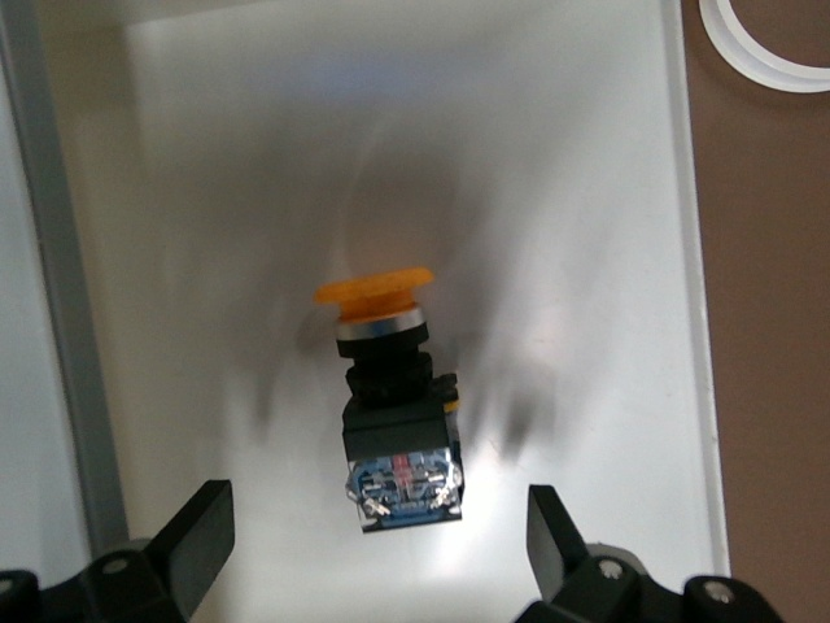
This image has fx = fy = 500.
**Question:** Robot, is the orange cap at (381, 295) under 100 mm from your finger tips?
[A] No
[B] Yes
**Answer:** [B] Yes

